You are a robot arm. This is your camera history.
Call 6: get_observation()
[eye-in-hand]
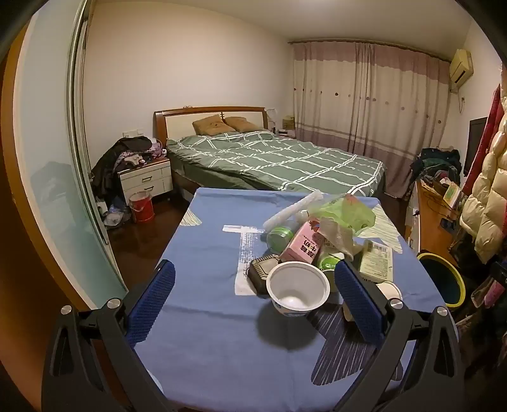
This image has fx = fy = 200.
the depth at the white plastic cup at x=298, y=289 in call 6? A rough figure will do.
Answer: 0.3m
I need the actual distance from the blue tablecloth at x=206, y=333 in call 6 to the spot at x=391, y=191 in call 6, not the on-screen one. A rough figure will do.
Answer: 3.2m
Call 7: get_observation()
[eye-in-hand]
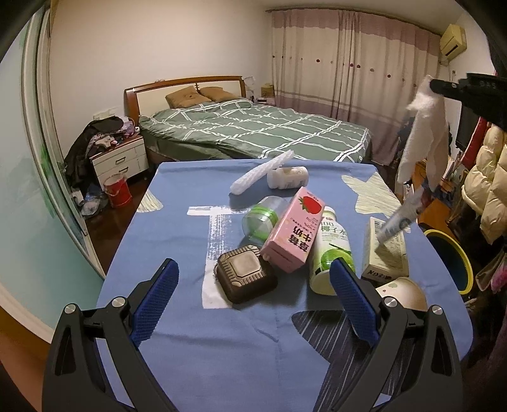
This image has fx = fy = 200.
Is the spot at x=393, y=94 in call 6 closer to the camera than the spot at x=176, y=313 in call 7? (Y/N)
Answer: N
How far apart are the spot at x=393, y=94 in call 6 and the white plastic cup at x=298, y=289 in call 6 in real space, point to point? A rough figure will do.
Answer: 3.3m
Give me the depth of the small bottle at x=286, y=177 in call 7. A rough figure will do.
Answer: 0.4m
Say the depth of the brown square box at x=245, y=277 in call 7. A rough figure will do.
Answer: 0.2m
